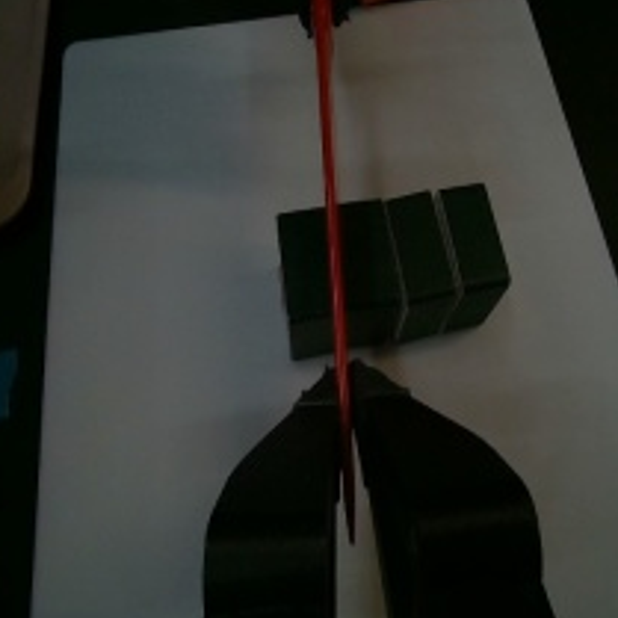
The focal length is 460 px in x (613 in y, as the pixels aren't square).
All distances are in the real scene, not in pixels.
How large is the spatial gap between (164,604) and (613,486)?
0.517ft

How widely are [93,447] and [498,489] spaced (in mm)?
149

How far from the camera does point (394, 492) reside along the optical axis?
0.085 meters

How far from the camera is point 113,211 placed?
206mm

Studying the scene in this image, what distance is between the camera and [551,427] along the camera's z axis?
0.530 feet

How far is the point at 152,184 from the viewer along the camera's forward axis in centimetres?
20.9

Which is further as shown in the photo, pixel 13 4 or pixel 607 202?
pixel 13 4

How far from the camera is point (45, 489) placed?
169 millimetres

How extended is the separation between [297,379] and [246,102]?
0.108 meters

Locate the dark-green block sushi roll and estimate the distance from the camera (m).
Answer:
[403, 264], 0.155 m

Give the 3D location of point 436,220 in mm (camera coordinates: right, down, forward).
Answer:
(45, -24, 159)

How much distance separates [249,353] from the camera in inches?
7.16

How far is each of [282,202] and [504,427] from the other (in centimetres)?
11.5

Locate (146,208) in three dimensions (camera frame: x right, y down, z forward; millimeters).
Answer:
(-71, -33, 205)

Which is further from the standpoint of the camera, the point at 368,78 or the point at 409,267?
the point at 368,78

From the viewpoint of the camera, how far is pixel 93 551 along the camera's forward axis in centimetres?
16.0

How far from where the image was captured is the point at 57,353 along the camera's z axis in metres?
0.187
